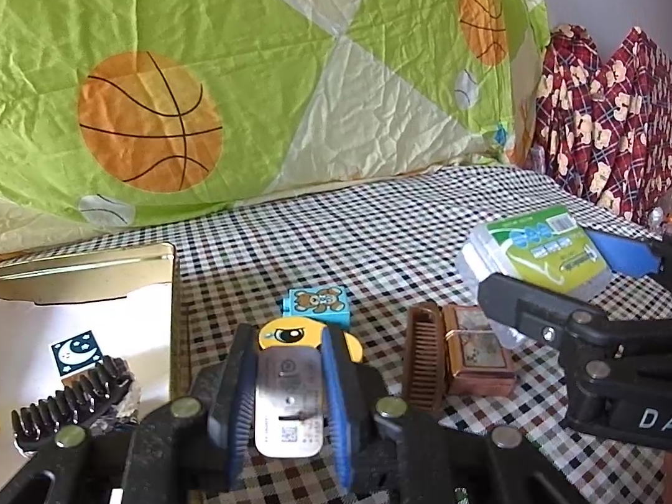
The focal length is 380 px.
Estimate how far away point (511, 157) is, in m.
0.612
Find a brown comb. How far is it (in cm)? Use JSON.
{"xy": [424, 359], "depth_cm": 21.0}
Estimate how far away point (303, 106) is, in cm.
43.5
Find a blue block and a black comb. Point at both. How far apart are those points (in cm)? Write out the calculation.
Blue block: at (324, 303), depth: about 24.0 cm
Black comb: at (100, 387), depth: about 15.0 cm
Offset in the image plane: about 11.3 cm
Depth offset = 24.0 - 15.0 = 9.0 cm
Straight-line distance = sqrt(offset in the image plane^2 + depth offset^2) = sqrt(11.3^2 + 9.0^2) = 14.4 cm
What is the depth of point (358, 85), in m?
0.455
